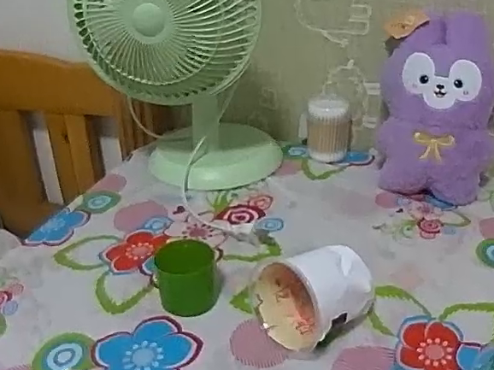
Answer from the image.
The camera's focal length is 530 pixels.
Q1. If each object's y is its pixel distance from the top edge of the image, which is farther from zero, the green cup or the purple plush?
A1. The green cup.

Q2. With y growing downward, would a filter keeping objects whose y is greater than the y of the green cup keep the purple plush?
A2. No.

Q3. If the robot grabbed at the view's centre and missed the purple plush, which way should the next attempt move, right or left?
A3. Right.

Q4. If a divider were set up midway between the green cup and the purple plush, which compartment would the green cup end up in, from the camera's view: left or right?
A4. Left.

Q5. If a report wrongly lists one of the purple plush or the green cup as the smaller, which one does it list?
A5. The purple plush.

